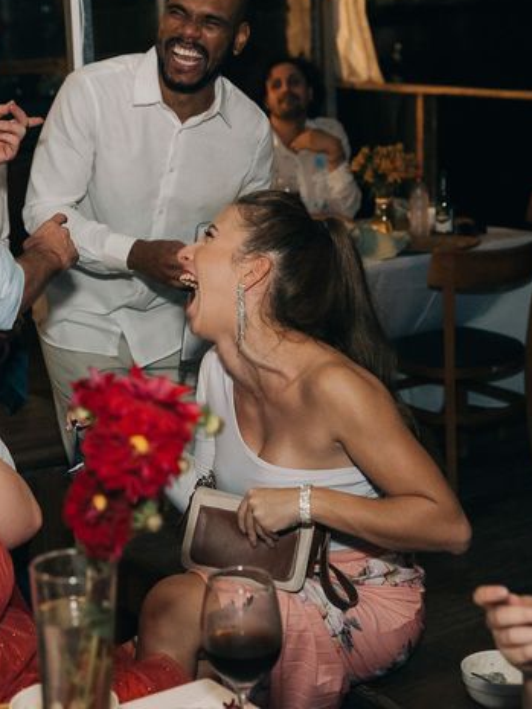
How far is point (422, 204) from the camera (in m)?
4.816
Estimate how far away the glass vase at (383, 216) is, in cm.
494.9
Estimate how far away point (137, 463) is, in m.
1.208
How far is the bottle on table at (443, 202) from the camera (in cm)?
482.8
